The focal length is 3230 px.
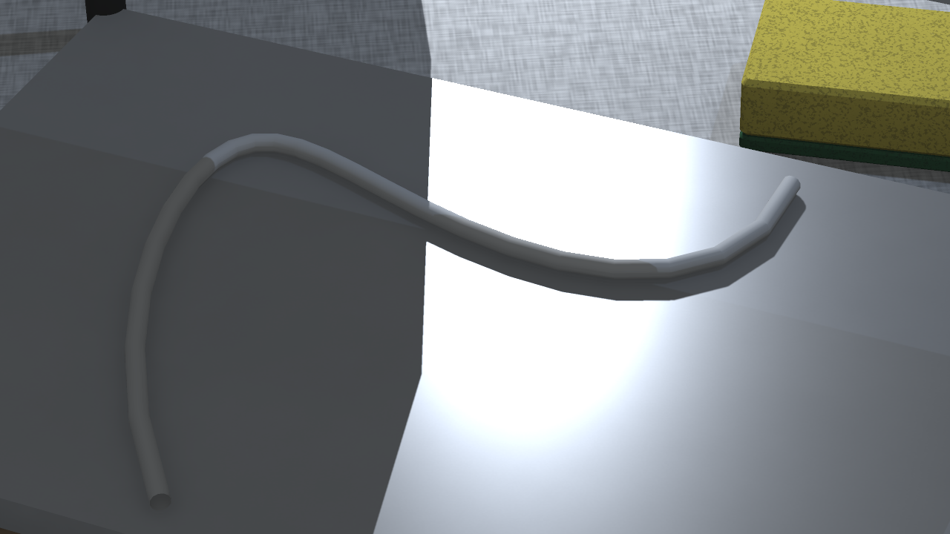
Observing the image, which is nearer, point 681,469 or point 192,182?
point 681,469

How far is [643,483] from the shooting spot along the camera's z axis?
3.322 feet

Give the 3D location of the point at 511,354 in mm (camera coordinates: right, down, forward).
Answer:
(12, 29, 1067)

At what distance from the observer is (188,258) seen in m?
1.11

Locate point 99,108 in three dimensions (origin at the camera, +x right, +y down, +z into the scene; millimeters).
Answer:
(-139, -58, 1191)

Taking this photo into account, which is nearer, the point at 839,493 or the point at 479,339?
the point at 839,493

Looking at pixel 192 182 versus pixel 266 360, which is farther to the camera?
pixel 192 182

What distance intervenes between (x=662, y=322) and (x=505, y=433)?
0.08 m

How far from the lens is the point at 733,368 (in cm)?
105.9

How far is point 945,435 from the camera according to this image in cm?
102.9

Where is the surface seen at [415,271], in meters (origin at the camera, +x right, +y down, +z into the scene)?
(-0.020, 0.001, 1.106)

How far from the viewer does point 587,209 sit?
113.3cm

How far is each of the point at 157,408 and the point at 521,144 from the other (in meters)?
0.19

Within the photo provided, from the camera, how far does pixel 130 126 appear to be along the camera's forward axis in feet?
3.88

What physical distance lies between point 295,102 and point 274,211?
70 millimetres

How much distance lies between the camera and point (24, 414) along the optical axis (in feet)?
3.43

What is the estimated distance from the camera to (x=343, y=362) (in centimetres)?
106.5

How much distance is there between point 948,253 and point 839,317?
0.05 metres

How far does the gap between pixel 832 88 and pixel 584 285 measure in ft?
0.44

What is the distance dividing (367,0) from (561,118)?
133 mm

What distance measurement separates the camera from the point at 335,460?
1024 millimetres
